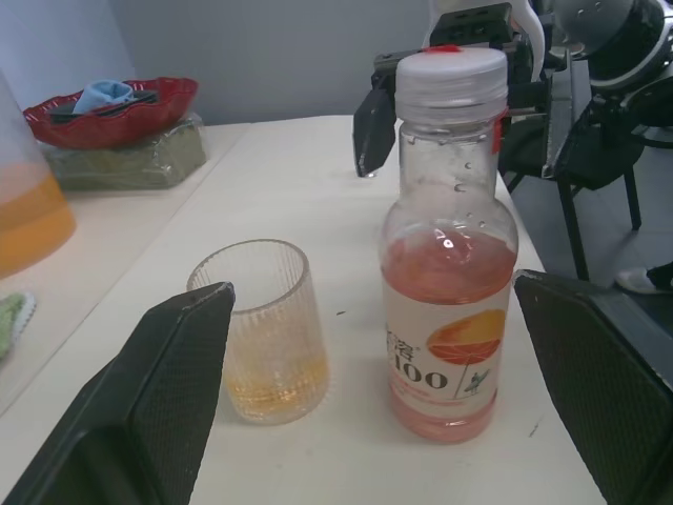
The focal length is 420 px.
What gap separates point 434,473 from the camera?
21.6 centimetres

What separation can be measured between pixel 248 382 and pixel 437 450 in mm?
111

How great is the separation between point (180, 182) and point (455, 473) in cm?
50.2

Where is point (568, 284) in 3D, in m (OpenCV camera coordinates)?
(0.045, 0.006, 0.080)

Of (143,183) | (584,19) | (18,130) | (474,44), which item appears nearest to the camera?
(474,44)

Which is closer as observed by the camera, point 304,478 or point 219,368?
point 219,368

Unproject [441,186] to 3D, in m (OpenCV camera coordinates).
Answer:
(0.041, -0.025, 0.161)

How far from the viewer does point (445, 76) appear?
0.444 feet

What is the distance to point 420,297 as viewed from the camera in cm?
17.7

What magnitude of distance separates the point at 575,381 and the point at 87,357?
34.8cm

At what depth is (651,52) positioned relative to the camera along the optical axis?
28.1 centimetres

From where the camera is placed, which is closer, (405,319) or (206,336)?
(206,336)

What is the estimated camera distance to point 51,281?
41.8cm

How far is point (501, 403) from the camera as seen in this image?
9.57 inches

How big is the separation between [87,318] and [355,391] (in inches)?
9.88

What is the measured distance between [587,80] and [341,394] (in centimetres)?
21.5

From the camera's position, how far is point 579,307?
0.074 meters

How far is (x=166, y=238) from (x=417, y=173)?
0.369 metres

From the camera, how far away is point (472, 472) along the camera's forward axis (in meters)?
0.213

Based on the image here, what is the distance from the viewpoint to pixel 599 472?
0.072 meters

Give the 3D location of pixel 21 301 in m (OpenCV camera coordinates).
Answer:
(-0.285, 0.045, 0.371)

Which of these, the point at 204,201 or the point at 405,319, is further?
the point at 204,201

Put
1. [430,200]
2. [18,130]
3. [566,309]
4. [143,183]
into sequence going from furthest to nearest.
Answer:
[143,183]
[18,130]
[430,200]
[566,309]
